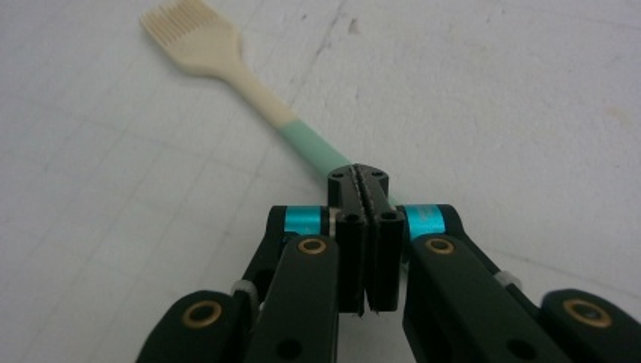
**Looking at this photo, is the point at column 297, row 328 or the point at column 275, row 141 farther from where the picture was taken?**
That would be the point at column 275, row 141.

**how far past the point at column 306, row 162 is the point at column 38, row 44, depth-wise**
The point at column 38, row 44 is 1.3 in farther back.

**So how far away from us is the point at column 623, row 70 in this picture?**
Looks like 5.6 in.

**Report the depth value at the point at column 179, row 177.**
I'd say 4.8 in.

**What is the distance between the camera and the point at column 469, row 115?**
About 5.2 in.

**I need the actual distance from the point at column 297, row 328 to the point at column 306, row 162, not the on-screen one.**
I'd say 3.3 in.

